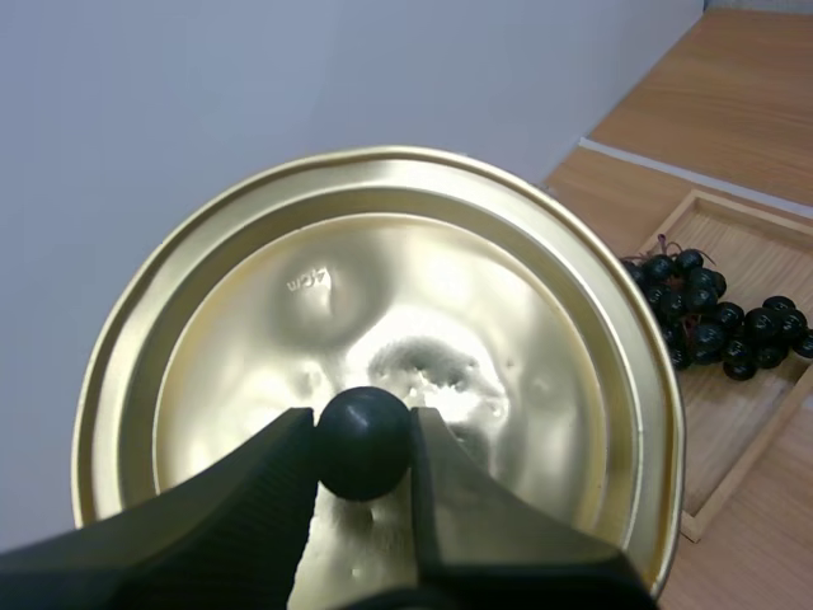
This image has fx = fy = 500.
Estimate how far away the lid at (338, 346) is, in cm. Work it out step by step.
Physical size ≈ 16.1 cm
Edge pixels: (109, 319), (676, 387)
Size in pixels = sqrt((676 - 109)^2 + (387 - 319)^2) = 571 px
Depth = focal length * physical size / size in pixels = 500 * 16.1 / 571 = 14.1 cm
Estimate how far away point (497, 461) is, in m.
0.138
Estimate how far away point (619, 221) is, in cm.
49.1
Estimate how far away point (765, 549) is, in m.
0.316
